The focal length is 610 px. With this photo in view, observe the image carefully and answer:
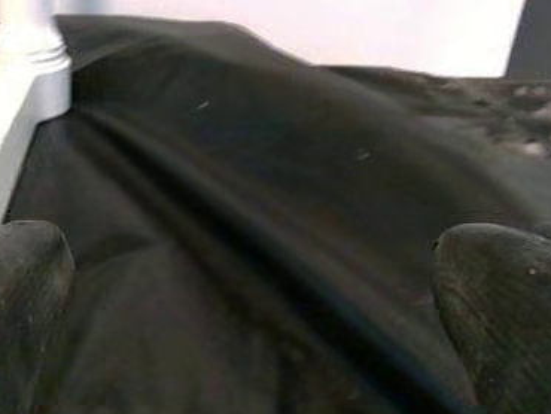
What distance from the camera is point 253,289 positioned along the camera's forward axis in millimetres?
245

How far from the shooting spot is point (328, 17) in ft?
1.848

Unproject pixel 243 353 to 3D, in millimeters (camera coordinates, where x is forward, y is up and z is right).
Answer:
(214, -51, -12)

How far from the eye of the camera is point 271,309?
236 mm

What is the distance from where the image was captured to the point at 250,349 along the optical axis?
0.709ft

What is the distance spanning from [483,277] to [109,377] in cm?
14.6

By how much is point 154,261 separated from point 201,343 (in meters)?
0.052

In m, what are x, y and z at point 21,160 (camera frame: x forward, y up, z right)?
(0.331, 0.027, -0.146)

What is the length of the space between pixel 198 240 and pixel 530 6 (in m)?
0.471

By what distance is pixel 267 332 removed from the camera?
0.225 metres

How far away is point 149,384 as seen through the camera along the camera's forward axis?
197 mm

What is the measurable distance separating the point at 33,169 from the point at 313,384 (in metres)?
0.212

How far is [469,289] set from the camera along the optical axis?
0.093m

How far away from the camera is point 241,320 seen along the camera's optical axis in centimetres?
23.0

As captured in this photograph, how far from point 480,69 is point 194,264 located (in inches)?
17.58

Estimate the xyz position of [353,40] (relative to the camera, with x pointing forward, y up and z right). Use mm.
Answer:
(574, 156, 72)

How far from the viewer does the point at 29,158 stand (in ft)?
1.121
